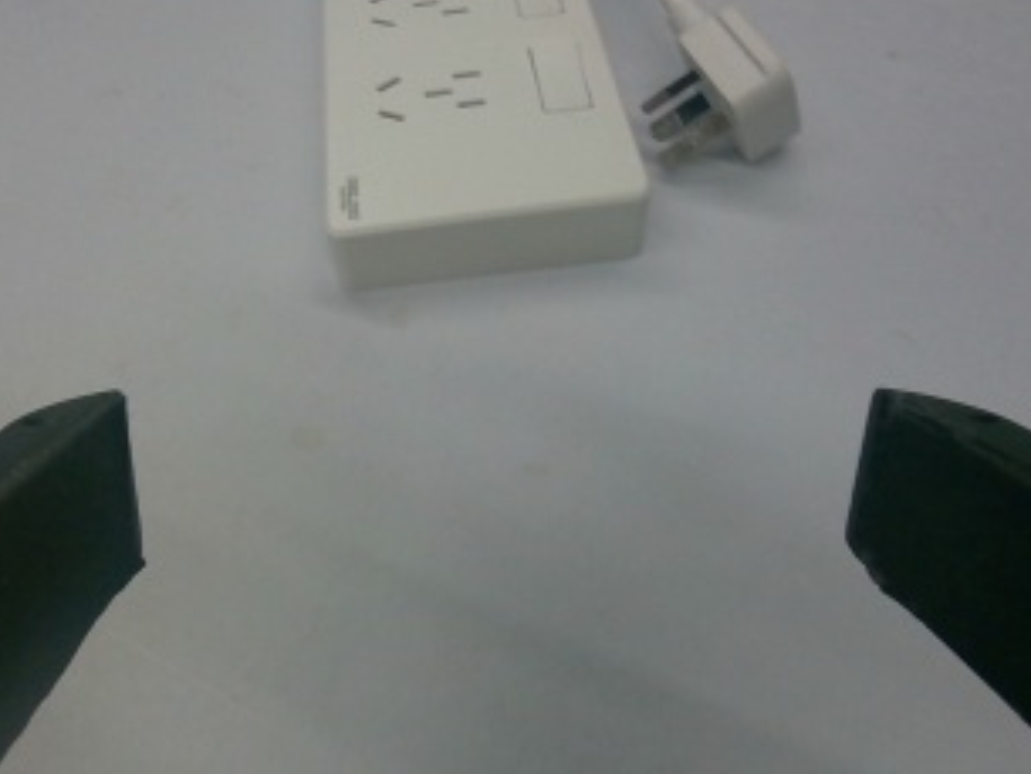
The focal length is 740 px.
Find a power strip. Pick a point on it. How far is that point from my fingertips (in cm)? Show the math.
Where the fingertips would meet: pixel (479, 410), depth ≈ 11.2 cm
Power strip: pixel (485, 160), depth ≈ 19.9 cm
Forward = object depth - fingertip depth = 19.9 - 11.2 = 8.7 cm
Right of the fingertips ≈ 0.8 cm
Down from the fingertips ≈ -6.2 cm
Total distance = sqrt(forward^2 + right^2 + down^2) = sqrt(8.7^2 + 0.8^2 + (-6.2)^2) = 10.7 cm
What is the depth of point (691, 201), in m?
0.21
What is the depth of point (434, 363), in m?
0.20
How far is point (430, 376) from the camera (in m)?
0.19
